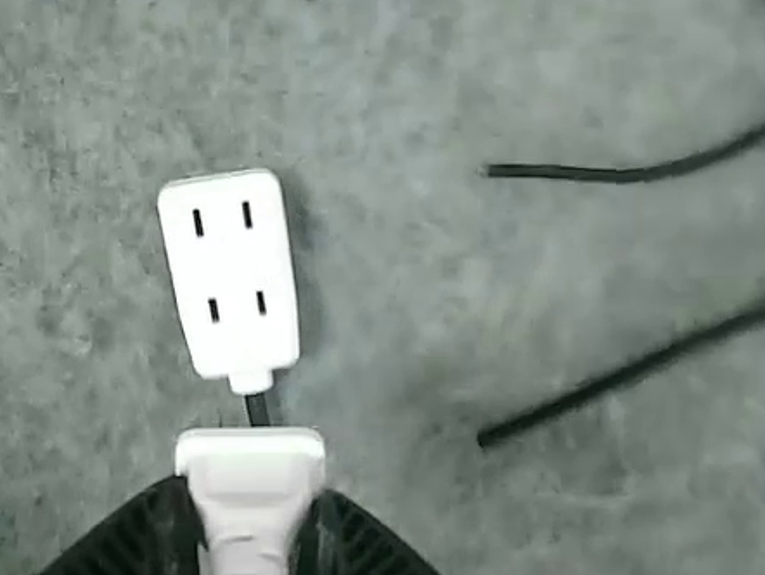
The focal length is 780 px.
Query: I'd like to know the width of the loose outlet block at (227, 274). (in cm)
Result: 3.0 centimetres
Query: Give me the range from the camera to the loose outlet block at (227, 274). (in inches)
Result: 7.8 inches
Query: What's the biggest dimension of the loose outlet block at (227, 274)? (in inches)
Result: 2.3 inches
